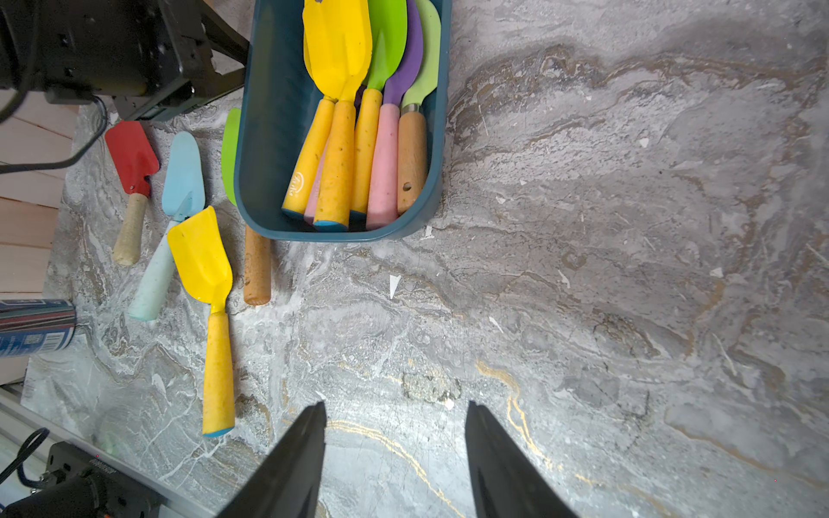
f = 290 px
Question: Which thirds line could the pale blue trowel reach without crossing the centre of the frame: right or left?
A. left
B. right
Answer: A. left

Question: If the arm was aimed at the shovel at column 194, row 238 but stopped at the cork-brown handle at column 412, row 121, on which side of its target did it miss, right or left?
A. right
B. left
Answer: A. right

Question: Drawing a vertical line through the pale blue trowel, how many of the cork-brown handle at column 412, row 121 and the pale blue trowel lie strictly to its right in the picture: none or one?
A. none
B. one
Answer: B. one

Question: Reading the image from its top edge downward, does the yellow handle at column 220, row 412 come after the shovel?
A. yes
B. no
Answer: A. yes

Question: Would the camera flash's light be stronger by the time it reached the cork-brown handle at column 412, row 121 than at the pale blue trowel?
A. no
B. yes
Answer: B. yes

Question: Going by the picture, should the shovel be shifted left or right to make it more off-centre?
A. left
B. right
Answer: A. left

